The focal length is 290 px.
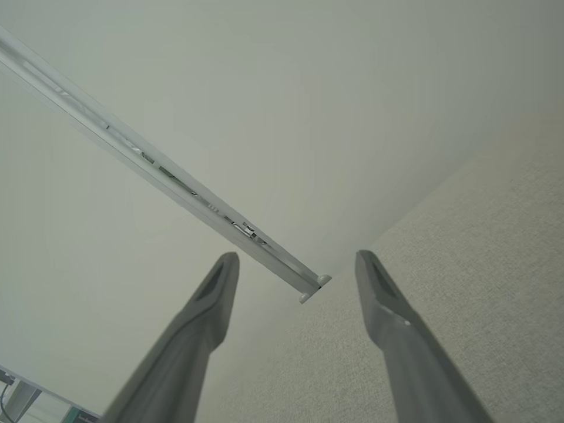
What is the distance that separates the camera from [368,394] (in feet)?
0.812

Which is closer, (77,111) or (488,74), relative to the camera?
(488,74)

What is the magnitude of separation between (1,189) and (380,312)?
3.240 feet

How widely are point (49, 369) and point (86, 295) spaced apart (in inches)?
16.46

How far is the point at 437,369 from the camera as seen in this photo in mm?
57

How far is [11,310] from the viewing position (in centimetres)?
89.0

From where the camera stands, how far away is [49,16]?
598 mm

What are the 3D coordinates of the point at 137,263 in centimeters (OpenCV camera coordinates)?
(-39.6, 14.3, 80.0)

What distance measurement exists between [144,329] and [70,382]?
0.440 m

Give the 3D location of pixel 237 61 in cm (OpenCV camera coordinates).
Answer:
(-9.0, -30.1, 61.2)

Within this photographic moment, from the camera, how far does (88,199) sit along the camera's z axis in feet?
2.415

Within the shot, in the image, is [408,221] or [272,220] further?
[272,220]

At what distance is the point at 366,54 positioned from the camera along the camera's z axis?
59.0 cm

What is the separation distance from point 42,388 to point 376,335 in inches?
55.05

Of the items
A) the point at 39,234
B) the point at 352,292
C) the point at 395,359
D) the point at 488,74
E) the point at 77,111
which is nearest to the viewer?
the point at 395,359

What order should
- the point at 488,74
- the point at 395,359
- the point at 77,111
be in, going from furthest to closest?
the point at 77,111 → the point at 488,74 → the point at 395,359

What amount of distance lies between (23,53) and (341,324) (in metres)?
0.819

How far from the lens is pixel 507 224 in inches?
10.41

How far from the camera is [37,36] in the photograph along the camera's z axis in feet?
2.014

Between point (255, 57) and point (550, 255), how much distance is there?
1.920 ft

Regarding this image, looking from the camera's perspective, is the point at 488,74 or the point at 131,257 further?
the point at 131,257

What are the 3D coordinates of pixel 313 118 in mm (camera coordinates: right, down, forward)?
(68, -200, 643)

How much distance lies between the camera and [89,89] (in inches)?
25.54
